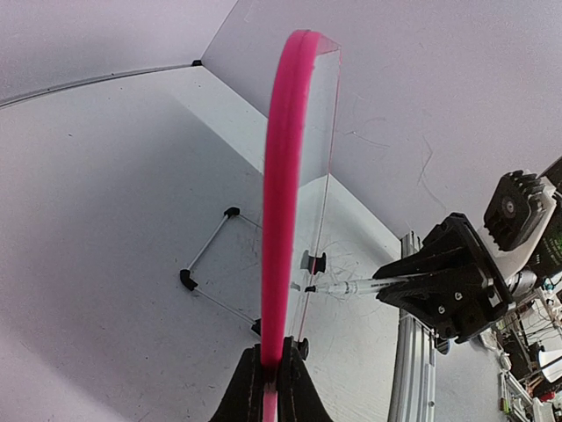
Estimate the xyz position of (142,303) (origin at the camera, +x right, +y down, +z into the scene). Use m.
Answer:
(-0.133, 0.100, 0.273)

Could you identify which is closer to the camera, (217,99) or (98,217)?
(98,217)

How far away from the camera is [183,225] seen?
0.371 meters

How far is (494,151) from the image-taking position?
1.899ft

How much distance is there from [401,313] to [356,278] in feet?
0.427

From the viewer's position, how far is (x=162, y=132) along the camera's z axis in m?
0.463

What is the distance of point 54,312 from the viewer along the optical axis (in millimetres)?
210

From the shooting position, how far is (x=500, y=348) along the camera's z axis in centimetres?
71.7

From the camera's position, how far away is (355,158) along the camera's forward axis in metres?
0.727

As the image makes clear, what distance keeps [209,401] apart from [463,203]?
719mm

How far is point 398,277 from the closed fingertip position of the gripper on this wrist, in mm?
136

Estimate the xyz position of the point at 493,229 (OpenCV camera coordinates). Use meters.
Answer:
(0.161, 0.018, 0.178)

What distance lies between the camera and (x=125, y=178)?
14.07 inches

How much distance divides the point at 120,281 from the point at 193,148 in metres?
0.275

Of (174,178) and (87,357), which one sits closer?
(87,357)

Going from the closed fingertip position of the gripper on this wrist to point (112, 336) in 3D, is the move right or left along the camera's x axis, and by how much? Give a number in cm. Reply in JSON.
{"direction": "left", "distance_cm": 15.0}

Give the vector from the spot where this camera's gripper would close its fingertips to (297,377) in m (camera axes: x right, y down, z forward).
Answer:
(0.006, -0.006, -0.023)

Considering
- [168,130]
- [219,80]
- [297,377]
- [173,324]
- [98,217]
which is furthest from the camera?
[219,80]

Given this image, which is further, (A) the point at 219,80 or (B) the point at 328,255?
(A) the point at 219,80

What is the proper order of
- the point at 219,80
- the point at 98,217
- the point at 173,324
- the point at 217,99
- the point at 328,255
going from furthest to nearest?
the point at 219,80 → the point at 217,99 → the point at 328,255 → the point at 98,217 → the point at 173,324

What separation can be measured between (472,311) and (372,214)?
0.561m

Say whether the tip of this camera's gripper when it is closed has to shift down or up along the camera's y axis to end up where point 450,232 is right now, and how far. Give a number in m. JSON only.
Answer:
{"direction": "up", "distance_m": 0.030}

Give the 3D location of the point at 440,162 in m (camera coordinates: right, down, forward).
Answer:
(0.407, -0.105, 0.646)

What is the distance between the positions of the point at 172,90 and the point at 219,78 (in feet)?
0.760

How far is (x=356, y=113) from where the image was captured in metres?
0.677

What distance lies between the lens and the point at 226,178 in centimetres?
48.4

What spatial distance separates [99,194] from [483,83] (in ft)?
2.518
